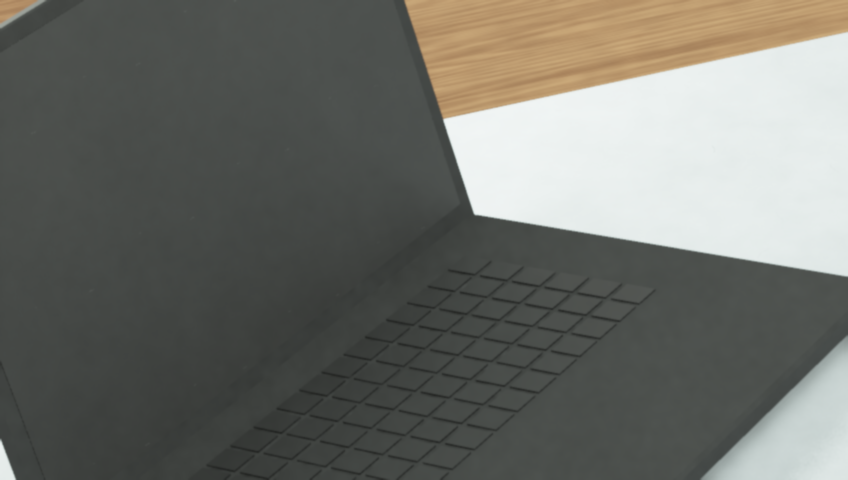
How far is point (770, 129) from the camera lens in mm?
1971

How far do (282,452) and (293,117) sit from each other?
0.610 feet

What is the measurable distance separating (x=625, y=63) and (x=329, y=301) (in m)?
2.624

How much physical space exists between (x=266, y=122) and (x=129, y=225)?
0.113 m

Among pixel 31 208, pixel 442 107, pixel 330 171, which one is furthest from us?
pixel 442 107

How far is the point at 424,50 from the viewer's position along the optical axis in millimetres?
4506

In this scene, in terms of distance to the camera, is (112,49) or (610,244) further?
(610,244)

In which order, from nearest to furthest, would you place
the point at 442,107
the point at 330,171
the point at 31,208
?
the point at 31,208 → the point at 330,171 → the point at 442,107

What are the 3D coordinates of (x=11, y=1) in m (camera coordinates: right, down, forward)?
(-0.545, -0.315, 4.827)

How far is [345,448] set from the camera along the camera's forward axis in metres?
1.683

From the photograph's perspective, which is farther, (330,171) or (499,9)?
(499,9)

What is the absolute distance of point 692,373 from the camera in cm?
170.8

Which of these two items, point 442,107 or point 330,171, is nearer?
point 330,171

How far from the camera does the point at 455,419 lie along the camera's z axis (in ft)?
5.555

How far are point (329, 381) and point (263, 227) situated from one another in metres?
0.082

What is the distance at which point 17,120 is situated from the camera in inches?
64.21

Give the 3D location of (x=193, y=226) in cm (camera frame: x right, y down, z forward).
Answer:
(-10.9, -0.6, 172.0)

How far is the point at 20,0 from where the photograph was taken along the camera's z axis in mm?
4826

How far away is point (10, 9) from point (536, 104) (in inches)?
111.72

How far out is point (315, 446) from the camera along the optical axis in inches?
66.38

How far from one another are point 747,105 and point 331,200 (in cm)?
30.5

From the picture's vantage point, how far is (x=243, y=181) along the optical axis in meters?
1.751

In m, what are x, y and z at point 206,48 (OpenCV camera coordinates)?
(-0.103, -0.091, 1.735)
